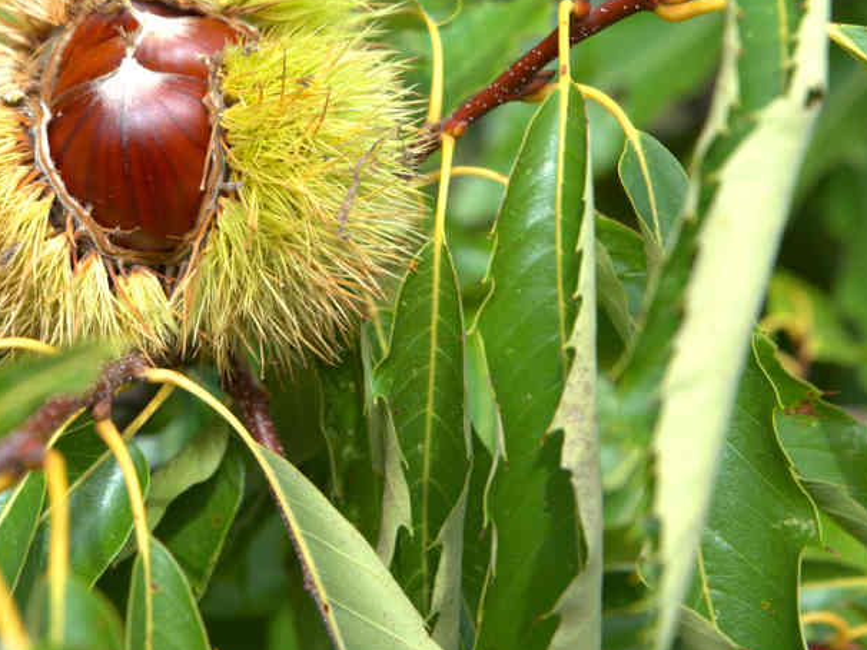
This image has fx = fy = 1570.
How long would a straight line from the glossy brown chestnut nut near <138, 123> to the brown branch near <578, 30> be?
Roughly 54 mm.

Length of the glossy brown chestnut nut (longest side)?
That's around 31 mm.

